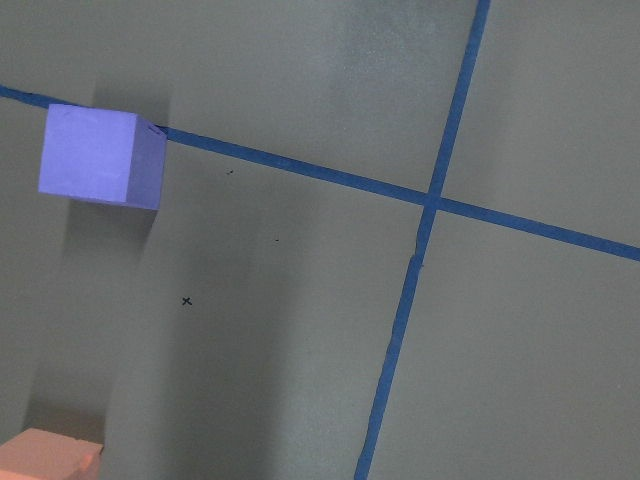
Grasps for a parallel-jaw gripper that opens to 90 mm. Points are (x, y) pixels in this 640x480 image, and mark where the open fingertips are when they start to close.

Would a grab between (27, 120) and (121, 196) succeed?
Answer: No

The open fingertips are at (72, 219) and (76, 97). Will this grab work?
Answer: Yes

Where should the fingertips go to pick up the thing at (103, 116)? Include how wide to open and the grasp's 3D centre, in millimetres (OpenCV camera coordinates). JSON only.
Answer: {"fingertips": [[85, 212], [131, 109]], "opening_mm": 81, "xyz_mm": [-154, -56, 335]}

